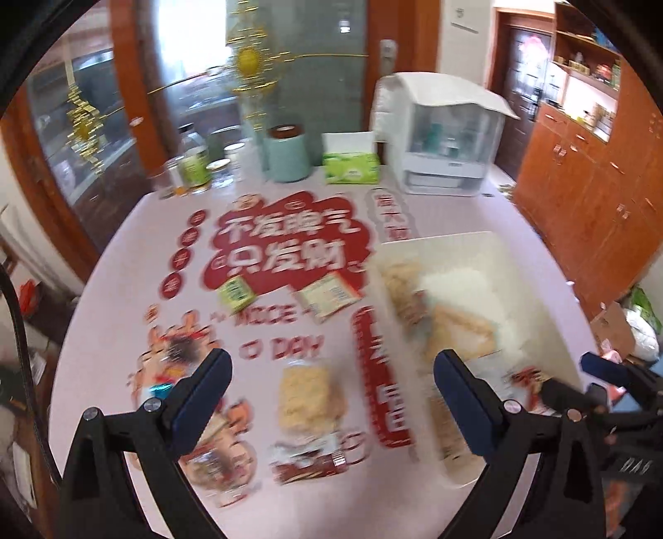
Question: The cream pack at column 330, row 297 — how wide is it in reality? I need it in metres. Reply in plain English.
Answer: For the cream pack at column 330, row 297, the width is 0.073 m.

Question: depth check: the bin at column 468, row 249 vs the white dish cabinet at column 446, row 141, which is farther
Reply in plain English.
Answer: Ranking the bin at column 468, row 249 and the white dish cabinet at column 446, row 141 by depth, the farther comes out as the white dish cabinet.

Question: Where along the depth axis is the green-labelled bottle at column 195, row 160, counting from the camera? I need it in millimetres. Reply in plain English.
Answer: The distance from the camera to the green-labelled bottle at column 195, row 160 is 538 mm.

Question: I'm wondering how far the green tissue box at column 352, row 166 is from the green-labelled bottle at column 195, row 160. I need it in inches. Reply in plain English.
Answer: Measured in 3D, the distance from the green-labelled bottle at column 195, row 160 to the green tissue box at column 352, row 166 is 15.9 in.

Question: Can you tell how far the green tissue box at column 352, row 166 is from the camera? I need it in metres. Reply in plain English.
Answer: The distance from the camera to the green tissue box at column 352, row 166 is 0.564 m.

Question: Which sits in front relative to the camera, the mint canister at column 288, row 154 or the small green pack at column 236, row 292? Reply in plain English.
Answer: From the camera's viewpoint, the closer of the mint canister at column 288, row 154 and the small green pack at column 236, row 292 is the small green pack.

